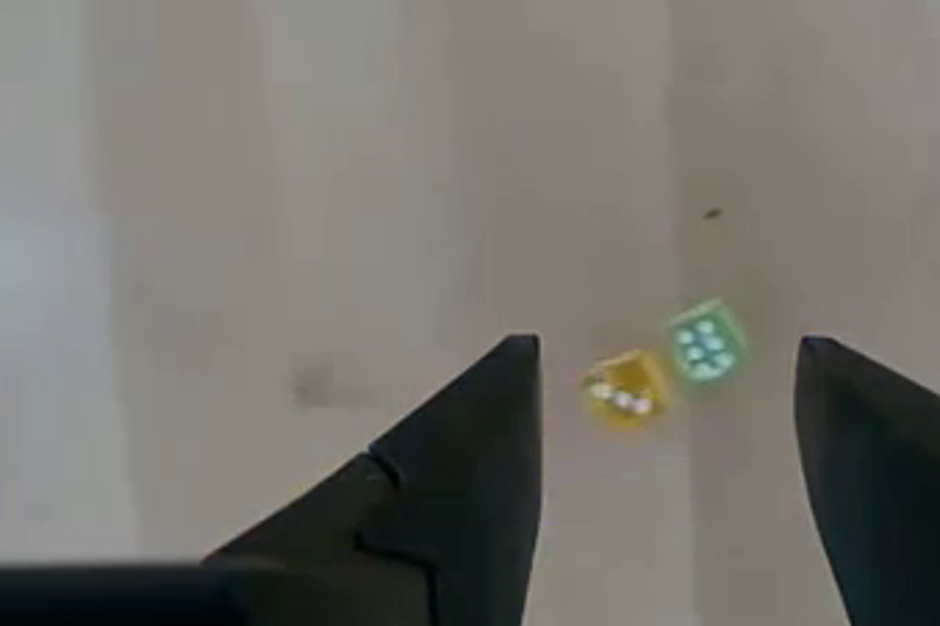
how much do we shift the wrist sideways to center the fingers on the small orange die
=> 0.4 centimeters left.
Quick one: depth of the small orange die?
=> 20.6 centimeters.
